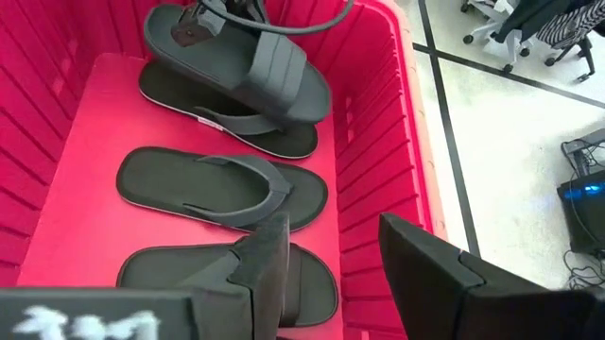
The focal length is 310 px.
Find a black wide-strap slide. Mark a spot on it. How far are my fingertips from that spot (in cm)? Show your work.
Where the fingertips would meet: at (333, 224), depth ≈ 10.9 cm
Black wide-strap slide: at (252, 66), depth ≈ 34.7 cm
Forward = object depth - fingertip depth = 34.7 - 10.9 = 23.8 cm
Right of the fingertips ≈ -6.8 cm
Down from the fingertips ≈ -13.8 cm
Distance = √(forward² + right² + down²) = √(23.8² + (-6.8)² + (-13.8)²) = 28.3 cm
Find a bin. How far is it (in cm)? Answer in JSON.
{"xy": [78, 117], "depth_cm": 42.2}
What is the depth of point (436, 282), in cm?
6.8
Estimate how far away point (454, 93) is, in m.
2.131
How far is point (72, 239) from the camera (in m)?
0.363
